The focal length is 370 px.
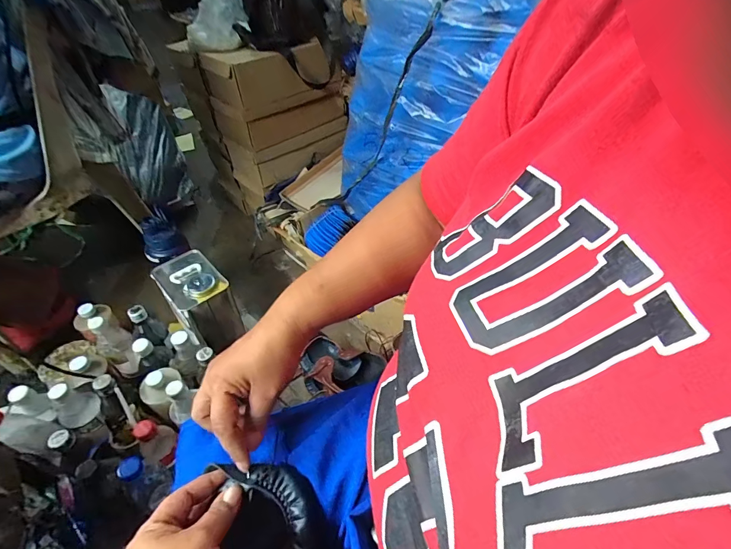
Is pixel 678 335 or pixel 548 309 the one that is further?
pixel 548 309

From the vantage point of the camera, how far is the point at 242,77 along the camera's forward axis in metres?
0.859

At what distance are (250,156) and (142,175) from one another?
1.309 feet

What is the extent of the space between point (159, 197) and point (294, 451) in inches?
42.26

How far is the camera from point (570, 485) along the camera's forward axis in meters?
0.124

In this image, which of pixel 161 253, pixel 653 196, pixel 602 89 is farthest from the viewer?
pixel 161 253

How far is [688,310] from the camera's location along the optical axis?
0.119m

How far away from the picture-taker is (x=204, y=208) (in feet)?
4.129

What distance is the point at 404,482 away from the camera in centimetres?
22.6

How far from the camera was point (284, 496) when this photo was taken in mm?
317

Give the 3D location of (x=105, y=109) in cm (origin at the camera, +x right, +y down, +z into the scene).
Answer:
(-50.5, -31.9, 72.5)

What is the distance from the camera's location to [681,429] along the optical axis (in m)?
0.109

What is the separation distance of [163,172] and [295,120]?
1.741 ft

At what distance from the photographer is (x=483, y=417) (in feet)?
0.562

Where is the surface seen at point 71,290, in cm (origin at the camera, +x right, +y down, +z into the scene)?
(-83.2, 4.4, 105.7)

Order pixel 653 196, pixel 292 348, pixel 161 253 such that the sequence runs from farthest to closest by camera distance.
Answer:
pixel 161 253
pixel 292 348
pixel 653 196

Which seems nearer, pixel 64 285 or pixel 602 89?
pixel 602 89

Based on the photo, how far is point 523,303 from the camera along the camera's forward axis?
0.176 m

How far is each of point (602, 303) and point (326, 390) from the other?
707mm

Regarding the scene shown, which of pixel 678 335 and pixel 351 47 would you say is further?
pixel 351 47

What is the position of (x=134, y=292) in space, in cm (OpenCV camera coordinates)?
(-70.4, 5.5, 113.7)

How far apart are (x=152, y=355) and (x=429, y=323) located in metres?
0.708

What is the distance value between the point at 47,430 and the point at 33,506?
4.56 inches
